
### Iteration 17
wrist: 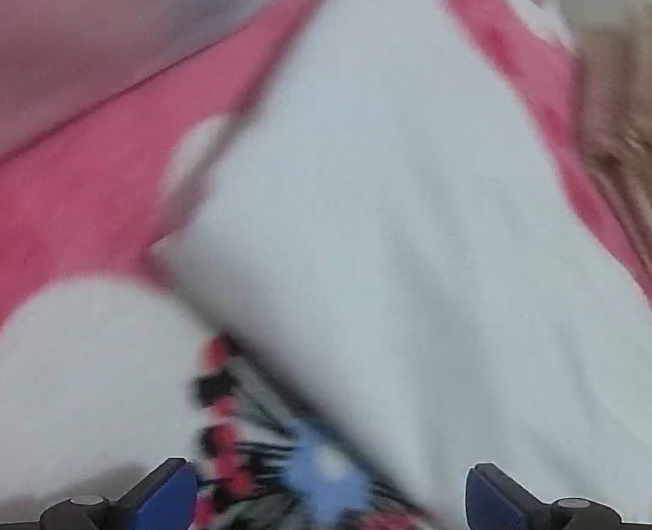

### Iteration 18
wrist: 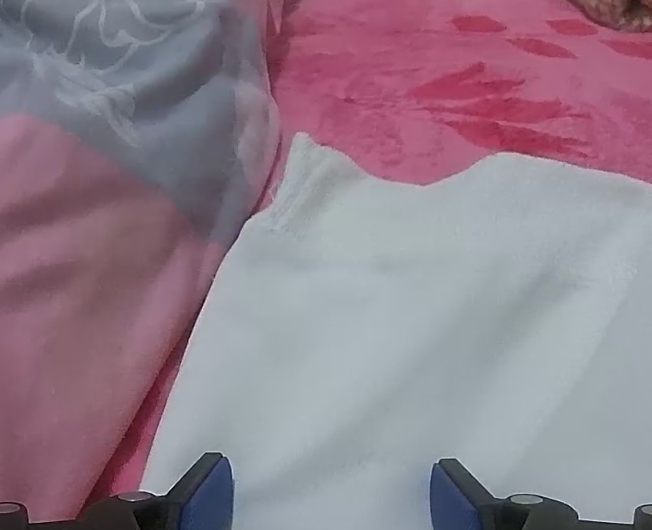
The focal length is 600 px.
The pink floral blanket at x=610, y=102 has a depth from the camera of 34.9 centimeters.
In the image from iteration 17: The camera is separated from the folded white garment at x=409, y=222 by 24.9 centimeters.
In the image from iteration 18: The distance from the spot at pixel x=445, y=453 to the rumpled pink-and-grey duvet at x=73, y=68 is 19.3 centimeters.
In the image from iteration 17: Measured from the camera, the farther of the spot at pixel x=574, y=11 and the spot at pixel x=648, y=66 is the spot at pixel x=574, y=11.
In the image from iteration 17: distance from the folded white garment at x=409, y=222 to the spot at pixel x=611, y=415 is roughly 19.5 centimeters
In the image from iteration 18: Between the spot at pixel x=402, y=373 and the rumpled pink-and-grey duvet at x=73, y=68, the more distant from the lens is the rumpled pink-and-grey duvet at x=73, y=68.
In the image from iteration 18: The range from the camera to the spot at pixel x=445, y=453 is 15.7 centimeters.
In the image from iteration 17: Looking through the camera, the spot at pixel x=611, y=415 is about 33.2 centimeters away.
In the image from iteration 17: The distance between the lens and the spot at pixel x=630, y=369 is 38.9 centimeters.
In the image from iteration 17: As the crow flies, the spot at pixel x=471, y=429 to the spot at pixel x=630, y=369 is 20.9 centimeters.
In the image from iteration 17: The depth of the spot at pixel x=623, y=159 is 51.5 centimeters.
